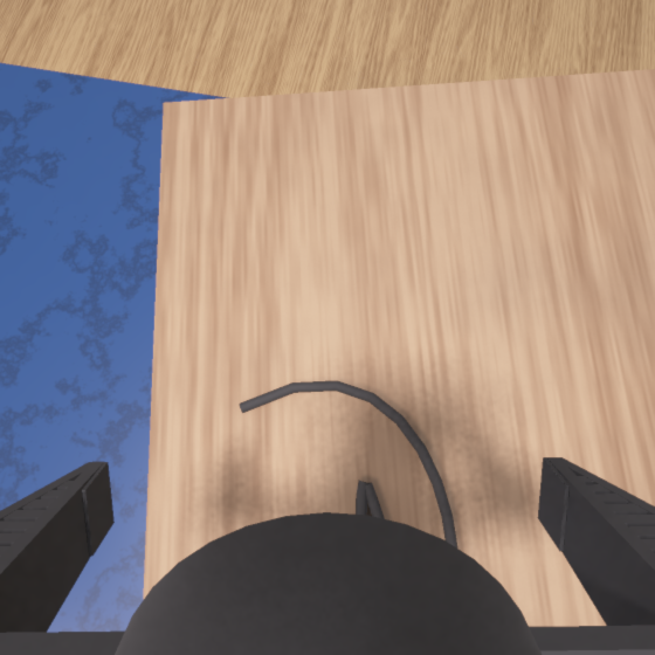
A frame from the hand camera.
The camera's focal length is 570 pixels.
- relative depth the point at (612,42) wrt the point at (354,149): 94.2 centimeters
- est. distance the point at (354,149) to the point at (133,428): 22.6 centimeters
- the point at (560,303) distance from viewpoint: 34.6 centimeters
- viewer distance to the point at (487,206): 36.7 centimeters
